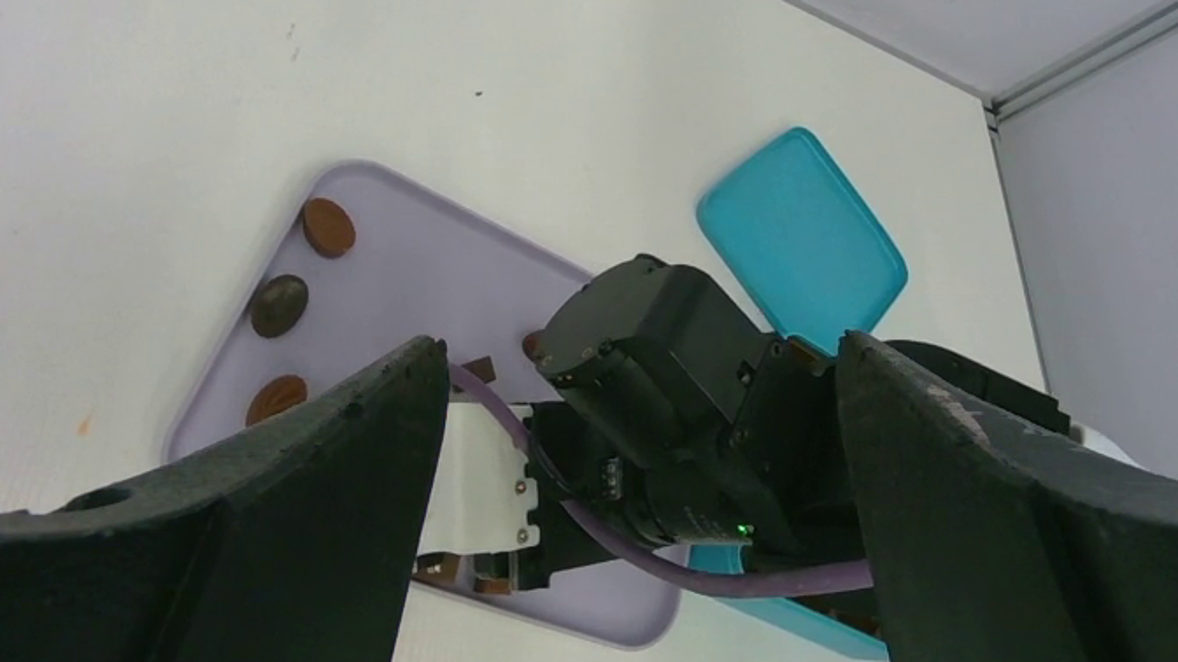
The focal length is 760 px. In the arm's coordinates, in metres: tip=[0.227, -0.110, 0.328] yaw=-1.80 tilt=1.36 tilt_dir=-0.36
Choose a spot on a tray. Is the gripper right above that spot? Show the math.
Tray: pixel (444, 277)
Going straight down, the gripper lands at: (321, 513)
Offset right in the image: about 0.048 m
Offset up in the image: about 0.145 m
Image right, in the arm's axes = (cos(yaw), sin(yaw)) = (cos(-1.80), sin(-1.80)) = (-0.227, -0.974)
Image up, in the arm's axes = (-sin(yaw), cos(yaw)) = (0.974, -0.227)
Move = offset right * image right + offset up * image up = 0.048 * (-0.227, -0.974) + 0.145 * (0.974, -0.227) = (0.130, -0.080) m
Goal = tip + move = (0.227, -0.110) + (0.130, -0.080) = (0.357, -0.190) m
Distance to move = sqrt(0.130^2 + (-0.080)^2) = 0.153 m
Lined up (within 0.02 m)? 0.153 >= 0.02, so no
